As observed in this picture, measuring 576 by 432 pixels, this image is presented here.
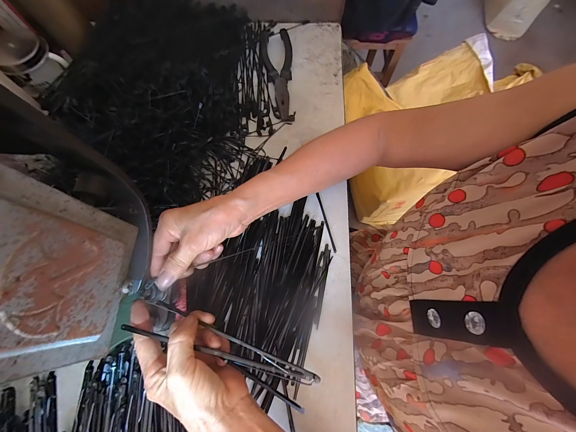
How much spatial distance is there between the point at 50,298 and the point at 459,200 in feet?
0.945

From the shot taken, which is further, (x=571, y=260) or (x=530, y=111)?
(x=530, y=111)

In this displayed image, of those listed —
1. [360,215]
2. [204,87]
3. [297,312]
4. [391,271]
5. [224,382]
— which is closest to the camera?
[224,382]

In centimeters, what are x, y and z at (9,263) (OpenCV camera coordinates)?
(-11.7, 2.0, 10.5)

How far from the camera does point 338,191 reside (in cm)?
36.3

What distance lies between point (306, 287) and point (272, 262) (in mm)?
53

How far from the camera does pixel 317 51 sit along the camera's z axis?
1.471 ft

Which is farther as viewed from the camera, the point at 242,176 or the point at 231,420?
the point at 242,176

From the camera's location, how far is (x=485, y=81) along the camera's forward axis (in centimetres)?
80.8

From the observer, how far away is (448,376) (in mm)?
190

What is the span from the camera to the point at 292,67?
436 mm

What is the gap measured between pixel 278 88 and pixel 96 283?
0.370 metres

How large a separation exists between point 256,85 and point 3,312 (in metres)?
0.424

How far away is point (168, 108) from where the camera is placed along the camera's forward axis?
357 millimetres

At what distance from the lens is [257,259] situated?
12.95 inches

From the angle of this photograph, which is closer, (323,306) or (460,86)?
(323,306)

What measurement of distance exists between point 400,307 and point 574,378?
12.6 cm

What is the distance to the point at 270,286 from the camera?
31.4cm

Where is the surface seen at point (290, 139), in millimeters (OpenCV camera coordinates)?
(4, -120, 392)

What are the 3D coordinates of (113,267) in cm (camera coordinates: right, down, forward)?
(-11.5, 3.4, 16.5)

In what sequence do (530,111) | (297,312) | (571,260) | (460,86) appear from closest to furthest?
(571,260) → (530,111) → (297,312) → (460,86)

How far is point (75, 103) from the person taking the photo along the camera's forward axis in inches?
14.35

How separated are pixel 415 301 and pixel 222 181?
285mm
